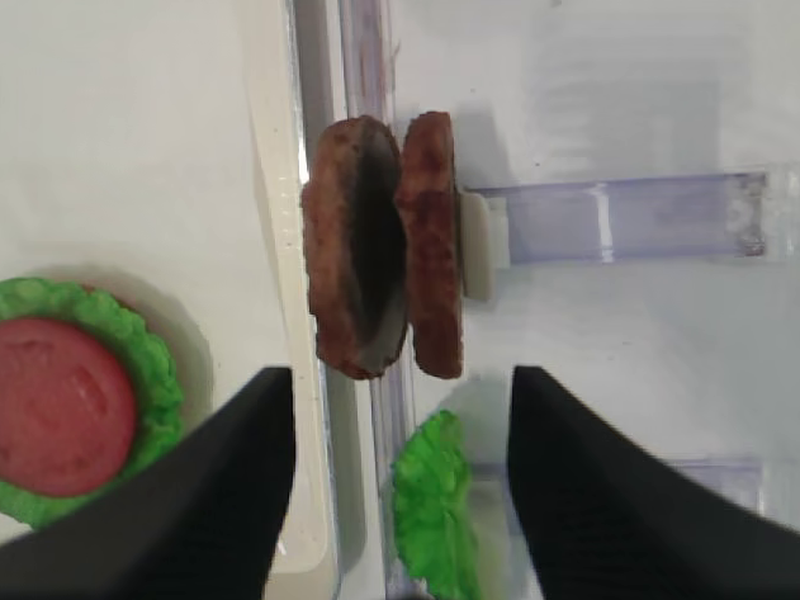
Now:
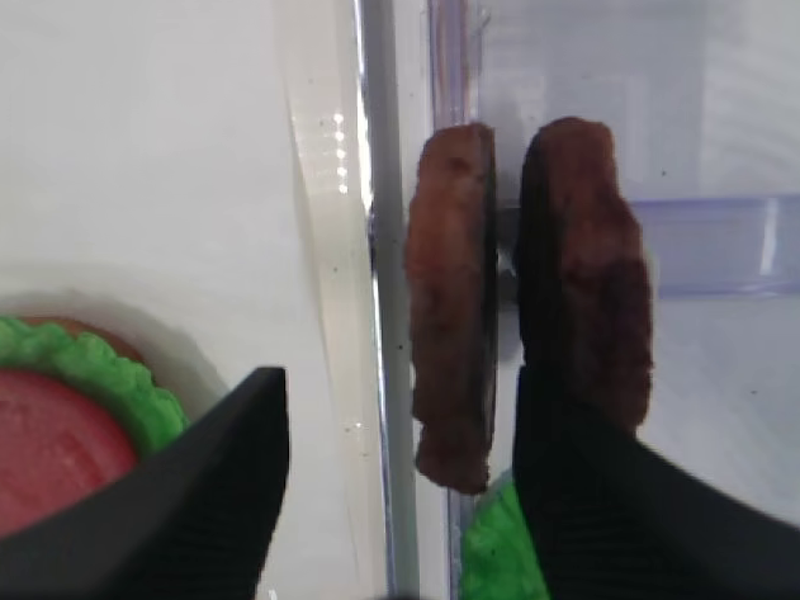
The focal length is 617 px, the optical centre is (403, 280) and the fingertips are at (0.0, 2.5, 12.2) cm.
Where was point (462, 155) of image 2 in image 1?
[345, 133]
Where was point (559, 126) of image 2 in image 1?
[422, 117]
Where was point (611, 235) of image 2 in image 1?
[426, 175]
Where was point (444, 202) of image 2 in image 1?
[326, 161]
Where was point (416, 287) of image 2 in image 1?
[306, 217]
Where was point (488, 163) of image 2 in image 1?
[368, 140]
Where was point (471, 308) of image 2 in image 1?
[339, 227]
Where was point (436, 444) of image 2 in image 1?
[323, 332]
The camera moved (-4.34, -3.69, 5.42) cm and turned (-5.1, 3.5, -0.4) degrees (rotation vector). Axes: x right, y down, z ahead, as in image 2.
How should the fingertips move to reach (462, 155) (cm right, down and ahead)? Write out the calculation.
Same point in image 1: (345, 133)
Lens distortion: small
Corrected for the turn = (345, 133) rotated by (5.1, -3.5, 0.4) degrees = (306, 72)
Shift in x = 306 - 462 = -156 px
Pixels from centre = 306 - 403 = -97 px
Depth = (focal length * move right - pixels from centre * move ahead) / shift = (617 * (-4.34) - (-97) * 5.42) / (-156) = (-2677.78 - (-525.74)) / (-156) = -2152.04 / (-156) = 13.8 cm
Right of the camera = (x - centre x) * depth / focal length = (462 - 403) * 13.8 / 617 = 1.3 cm
Down from the camera = (y - centre y) * depth / focal length = (155 - 280) * 13.8 / 617 = -2.8 cm
Offset = (right, down, depth) - fingertips = (1.3, -2.8, 13.8) - (0.0, 2.5, 12.2) = (1.3, -5.3, 1.6) cm
Would the fingertips close on that exact spot? no
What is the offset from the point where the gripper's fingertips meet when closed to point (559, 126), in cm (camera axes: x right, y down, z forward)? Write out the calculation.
Same point in image 1: (422, 117)
Lens distortion: small
Corrected for the turn = (422, 117) rotated by (5.1, -3.5, 0.4) degrees = (386, 57)
Shift in x = 386 - 559 = -173 px
Pixels from centre = 386 - 403 = -17 px
Depth = (focal length * move right - pixels from centre * move ahead) / shift = (617 * (-4.34) - (-17) * 5.42) / (-173) = (-2677.78 - (-92.14)) / (-173) = -2585.64 / (-173) = 14.9 cm
Right of the camera = (x - centre x) * depth / focal length = (559 - 403) * 14.9 / 617 = 3.8 cm
Down from the camera = (y - centre y) * depth / focal length = (126 - 280) * 14.9 / 617 = -3.7 cm
Offset = (right, down, depth) - fingertips = (3.8, -3.7, 14.9) - (0.0, 2.5, 12.2) = (3.8, -6.2, 2.7) cm
Would the fingertips close on that exact spot? no
